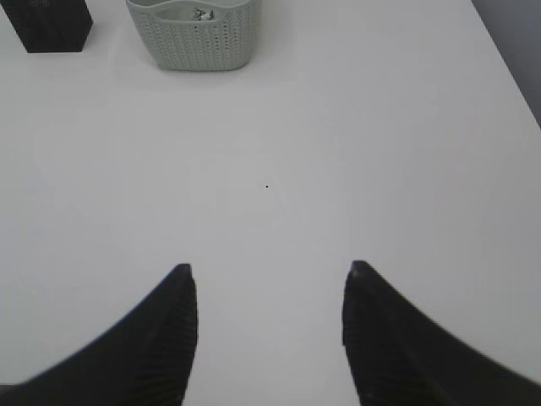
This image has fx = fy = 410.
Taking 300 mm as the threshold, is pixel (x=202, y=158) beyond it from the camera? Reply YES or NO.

YES

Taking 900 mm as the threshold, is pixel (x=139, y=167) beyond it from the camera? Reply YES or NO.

NO

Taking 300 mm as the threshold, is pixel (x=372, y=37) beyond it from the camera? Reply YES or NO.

YES

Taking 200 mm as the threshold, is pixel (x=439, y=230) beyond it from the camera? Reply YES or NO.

YES

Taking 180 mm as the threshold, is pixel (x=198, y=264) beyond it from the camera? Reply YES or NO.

YES

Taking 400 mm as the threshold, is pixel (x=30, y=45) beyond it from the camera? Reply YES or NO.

YES

